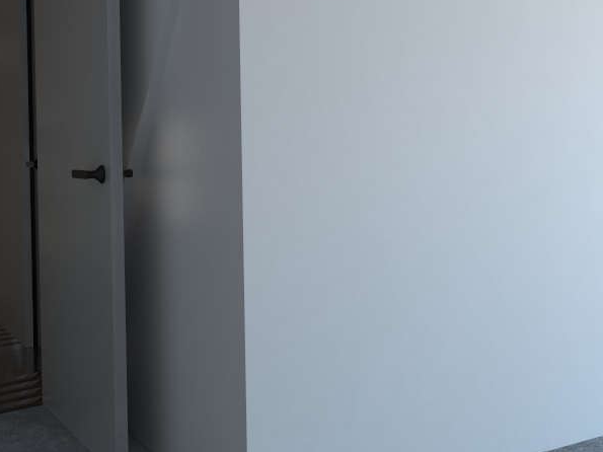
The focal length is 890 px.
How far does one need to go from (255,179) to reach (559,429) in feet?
4.80

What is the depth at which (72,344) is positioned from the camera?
3298 mm

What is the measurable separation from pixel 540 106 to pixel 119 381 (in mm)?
1646

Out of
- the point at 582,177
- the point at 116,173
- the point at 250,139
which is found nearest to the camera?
the point at 250,139

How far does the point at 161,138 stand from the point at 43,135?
847mm

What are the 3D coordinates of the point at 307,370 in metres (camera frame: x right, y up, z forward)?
(0.02, -0.40, 2.55)

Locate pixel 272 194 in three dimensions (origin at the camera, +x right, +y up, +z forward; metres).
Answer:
(-0.08, 0.09, 2.45)

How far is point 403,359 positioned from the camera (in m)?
2.73

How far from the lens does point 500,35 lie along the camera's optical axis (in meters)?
2.84

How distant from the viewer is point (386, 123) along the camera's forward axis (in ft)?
8.64

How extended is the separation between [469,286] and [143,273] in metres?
1.12

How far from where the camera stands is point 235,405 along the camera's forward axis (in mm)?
2519

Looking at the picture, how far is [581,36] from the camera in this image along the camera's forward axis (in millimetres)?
3034

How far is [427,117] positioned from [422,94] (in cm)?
7

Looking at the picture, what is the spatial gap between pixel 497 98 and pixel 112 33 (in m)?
1.25

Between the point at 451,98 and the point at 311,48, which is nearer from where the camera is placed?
the point at 311,48

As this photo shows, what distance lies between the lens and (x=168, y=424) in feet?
9.81

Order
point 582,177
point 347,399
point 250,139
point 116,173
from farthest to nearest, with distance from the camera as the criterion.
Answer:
1. point 582,177
2. point 116,173
3. point 347,399
4. point 250,139

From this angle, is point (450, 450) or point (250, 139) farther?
point (450, 450)

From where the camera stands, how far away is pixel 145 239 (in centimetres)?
310

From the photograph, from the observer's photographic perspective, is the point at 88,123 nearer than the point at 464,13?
No

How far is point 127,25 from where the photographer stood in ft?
9.84

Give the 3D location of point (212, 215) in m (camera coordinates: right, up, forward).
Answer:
(-0.26, 0.03, 2.59)
